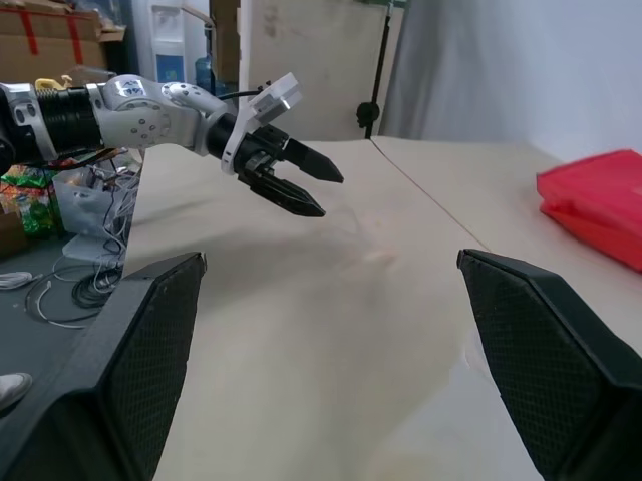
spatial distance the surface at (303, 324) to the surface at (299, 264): 8.5 cm
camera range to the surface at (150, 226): 43.2 cm
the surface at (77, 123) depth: 34.8 cm
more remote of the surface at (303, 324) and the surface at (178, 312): the surface at (303, 324)
